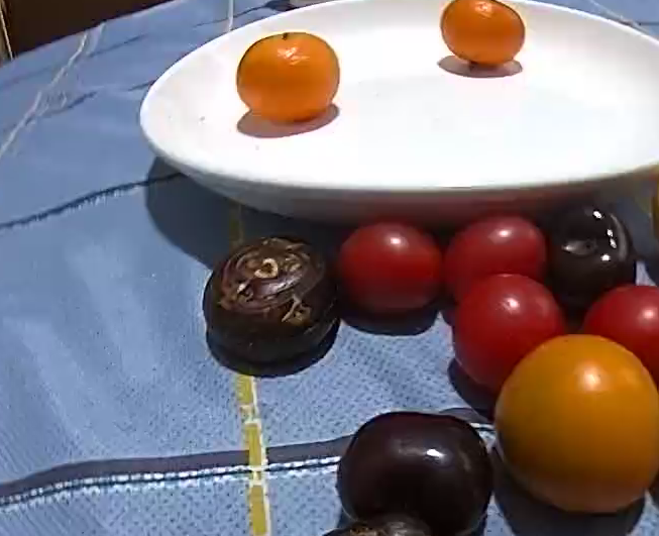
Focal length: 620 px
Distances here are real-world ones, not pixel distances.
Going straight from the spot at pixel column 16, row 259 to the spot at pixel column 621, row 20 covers 18 inches.
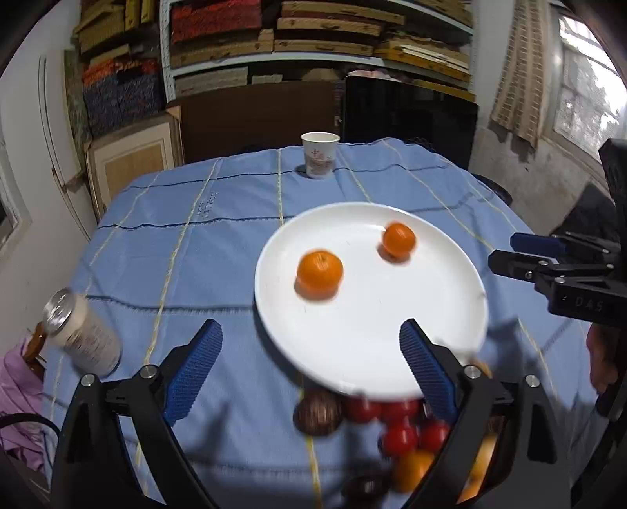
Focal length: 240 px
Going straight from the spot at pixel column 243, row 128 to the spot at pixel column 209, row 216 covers 38 inches.
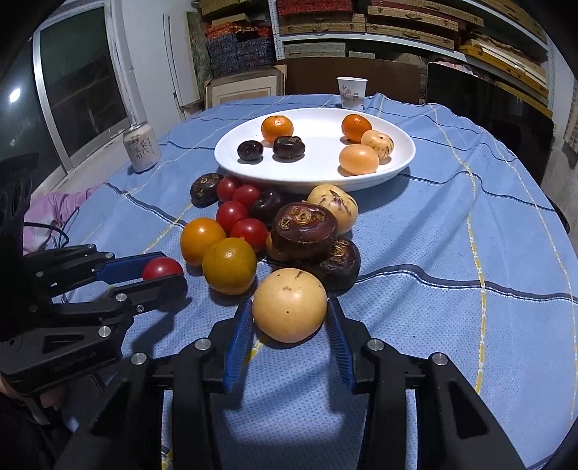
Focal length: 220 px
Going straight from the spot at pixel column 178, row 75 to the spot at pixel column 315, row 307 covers 70 inches.
